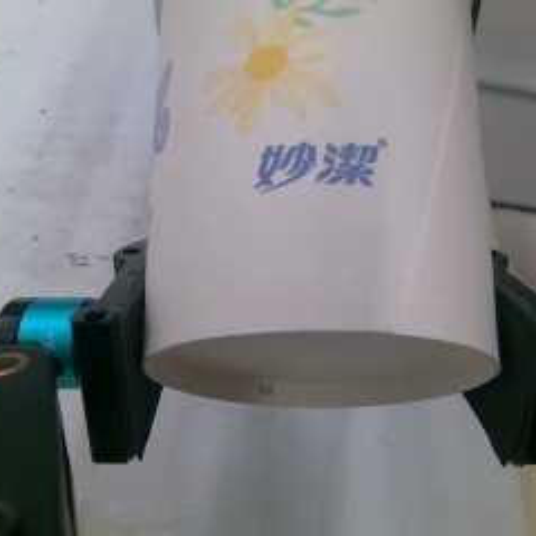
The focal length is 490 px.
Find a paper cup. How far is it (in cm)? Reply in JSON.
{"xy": [313, 202], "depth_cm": 6.9}
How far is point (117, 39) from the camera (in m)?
0.250
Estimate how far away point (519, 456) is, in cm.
8.5
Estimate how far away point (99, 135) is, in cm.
21.9
